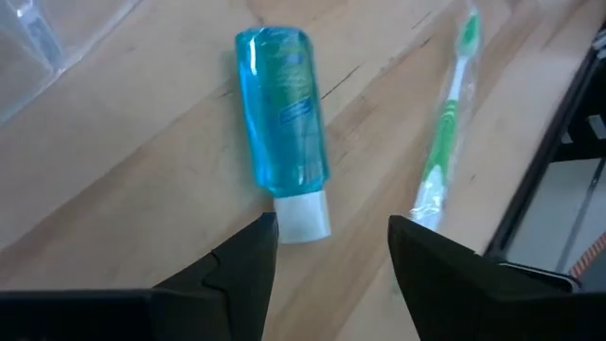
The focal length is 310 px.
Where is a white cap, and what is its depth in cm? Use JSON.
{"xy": [301, 209], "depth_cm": 12.3}
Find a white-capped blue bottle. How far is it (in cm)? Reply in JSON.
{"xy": [275, 53], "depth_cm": 12.3}
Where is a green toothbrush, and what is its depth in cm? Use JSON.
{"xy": [426, 212], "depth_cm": 17.1}
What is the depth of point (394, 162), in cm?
17.5
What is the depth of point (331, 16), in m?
0.164
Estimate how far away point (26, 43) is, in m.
0.102
